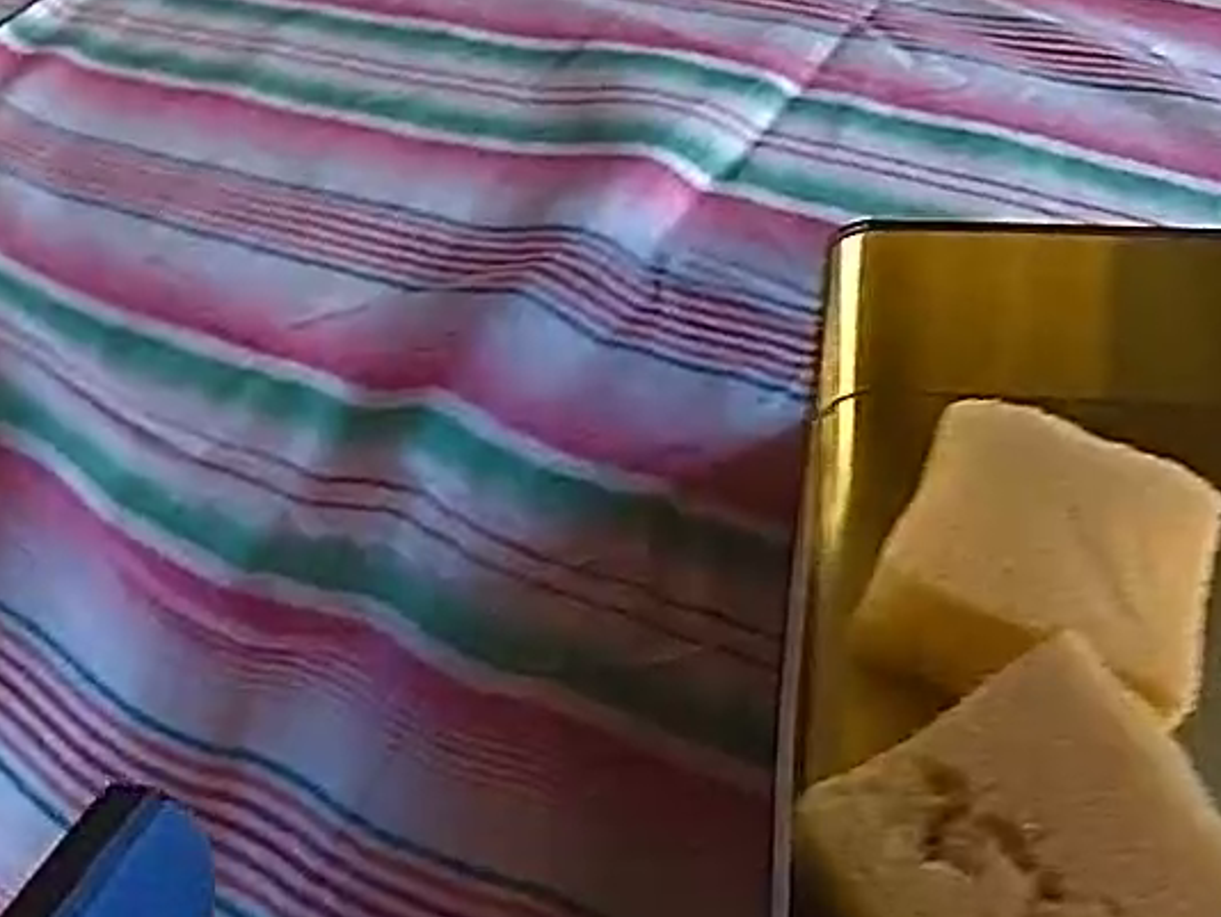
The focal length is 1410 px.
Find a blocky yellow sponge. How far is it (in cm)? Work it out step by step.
Pixel: (1034, 533)
Endpoints: (900, 514), (1203, 632)
Size in pixels = sqrt((1203 - 900)^2 + (632 - 514)^2) = 325 px
True size ≈ 6.2 cm
Distance = focal length * true size / size in pixels = 1410 * 6.2 / 325 = 26.9 cm
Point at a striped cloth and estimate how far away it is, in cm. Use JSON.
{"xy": [222, 316], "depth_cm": 36.6}
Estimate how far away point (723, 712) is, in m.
0.275
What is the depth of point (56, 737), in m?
0.254
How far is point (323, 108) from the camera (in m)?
0.451
